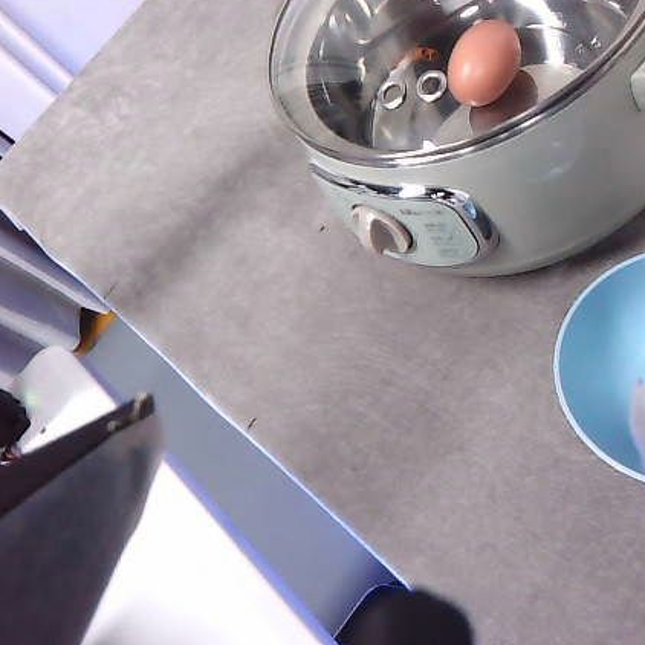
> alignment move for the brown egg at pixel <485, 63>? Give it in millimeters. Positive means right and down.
(51, -44)
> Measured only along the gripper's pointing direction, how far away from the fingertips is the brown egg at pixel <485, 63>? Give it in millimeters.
325
